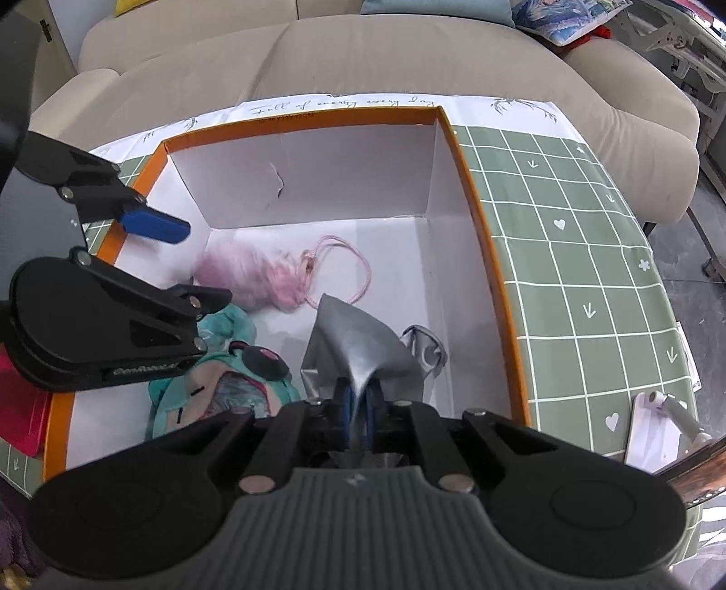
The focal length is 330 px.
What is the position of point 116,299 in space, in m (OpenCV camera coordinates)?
(-0.094, -0.003, 0.108)

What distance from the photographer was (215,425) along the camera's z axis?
0.256 feet

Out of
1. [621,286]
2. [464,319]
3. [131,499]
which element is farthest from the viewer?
[621,286]

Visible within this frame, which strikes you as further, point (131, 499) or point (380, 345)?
point (380, 345)

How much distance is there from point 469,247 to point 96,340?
0.164 meters

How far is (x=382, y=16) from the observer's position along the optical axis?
0.618 metres

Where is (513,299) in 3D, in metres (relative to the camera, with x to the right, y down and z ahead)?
(0.121, -0.006, 0.246)

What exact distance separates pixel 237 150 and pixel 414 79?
0.380m

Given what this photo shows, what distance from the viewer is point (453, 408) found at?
0.205 meters

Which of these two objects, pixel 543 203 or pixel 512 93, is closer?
pixel 543 203

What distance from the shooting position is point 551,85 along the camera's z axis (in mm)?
451

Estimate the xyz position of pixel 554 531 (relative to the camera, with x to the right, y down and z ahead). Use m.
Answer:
(0.031, 0.036, 0.039)

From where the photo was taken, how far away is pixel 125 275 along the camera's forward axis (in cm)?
11.2

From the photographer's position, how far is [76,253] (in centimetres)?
9.5

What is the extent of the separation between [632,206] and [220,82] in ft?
2.964

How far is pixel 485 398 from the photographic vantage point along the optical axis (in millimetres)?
141

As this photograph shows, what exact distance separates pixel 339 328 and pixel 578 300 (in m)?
0.213

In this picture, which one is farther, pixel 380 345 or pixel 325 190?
pixel 325 190

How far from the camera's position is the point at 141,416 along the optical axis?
0.588 feet

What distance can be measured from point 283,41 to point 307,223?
626mm

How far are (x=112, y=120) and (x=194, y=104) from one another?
0.827 ft

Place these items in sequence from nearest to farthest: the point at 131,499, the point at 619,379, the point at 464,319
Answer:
the point at 131,499 < the point at 464,319 < the point at 619,379

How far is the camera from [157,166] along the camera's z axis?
200 millimetres
